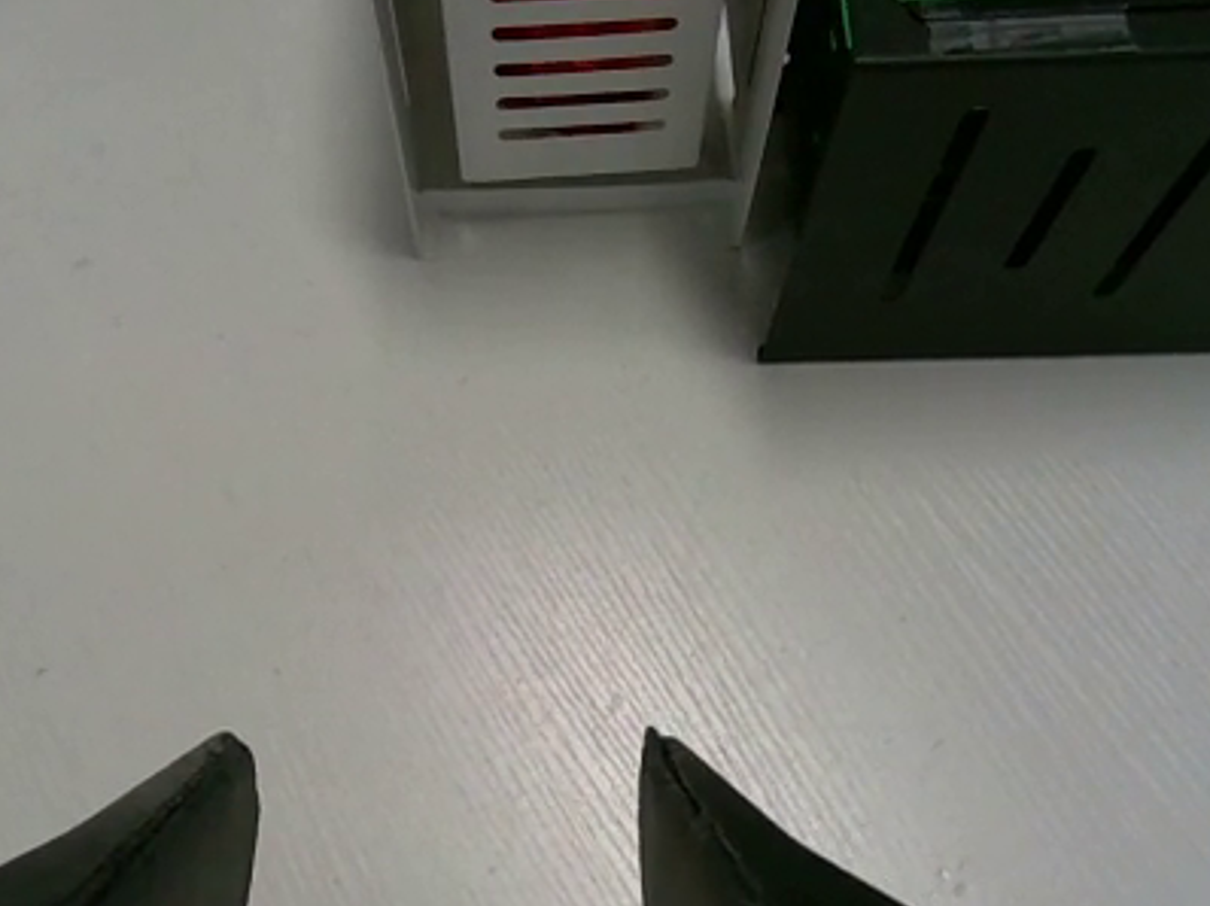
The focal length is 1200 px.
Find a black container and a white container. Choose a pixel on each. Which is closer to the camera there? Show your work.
Black container: at (1196, 150), depth: about 28.7 cm
White container: at (579, 34), depth: about 32.2 cm
Depths: 28.7 < 32.2
Closer: black container
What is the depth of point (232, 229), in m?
0.407
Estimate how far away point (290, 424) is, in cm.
38.3
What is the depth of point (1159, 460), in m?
0.368
